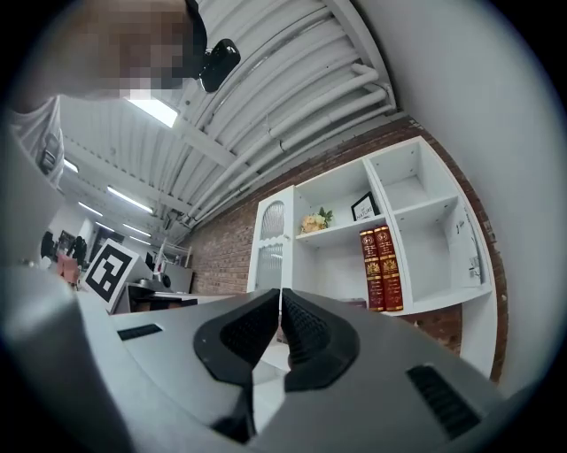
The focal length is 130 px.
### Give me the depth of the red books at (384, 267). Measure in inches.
Estimated at 13.5 inches.

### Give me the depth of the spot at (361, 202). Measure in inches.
Estimated at 25.7 inches.

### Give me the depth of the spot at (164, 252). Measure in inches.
Estimated at 95.1 inches.

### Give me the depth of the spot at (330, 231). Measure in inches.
Estimated at 20.6 inches.

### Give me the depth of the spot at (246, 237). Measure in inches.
Estimated at 57.3 inches.

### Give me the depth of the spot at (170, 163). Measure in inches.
Estimated at 66.6 inches.

